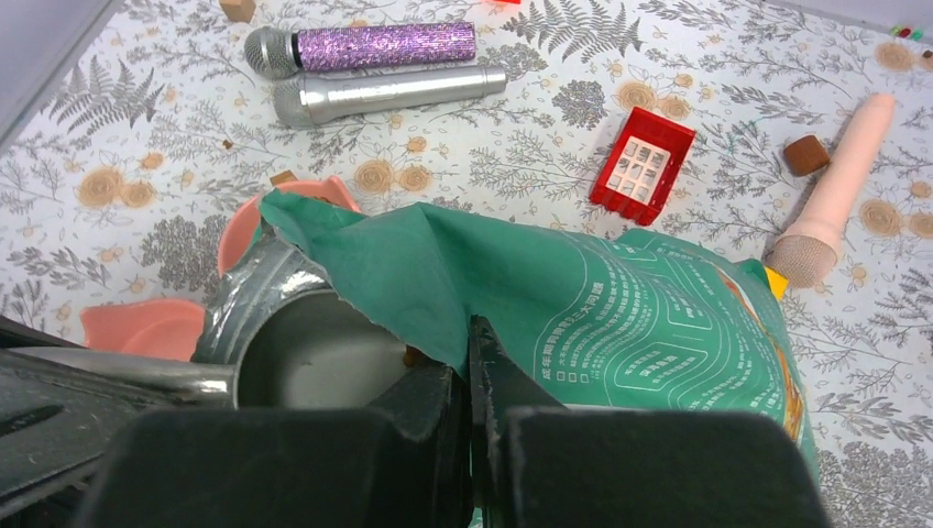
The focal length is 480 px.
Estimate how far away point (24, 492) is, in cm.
14.3
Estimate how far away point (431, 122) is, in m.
0.498
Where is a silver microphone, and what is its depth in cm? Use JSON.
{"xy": [316, 99], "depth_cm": 46.0}
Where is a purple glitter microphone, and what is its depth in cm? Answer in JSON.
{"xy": [341, 48], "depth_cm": 48.2}
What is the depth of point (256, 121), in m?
0.501
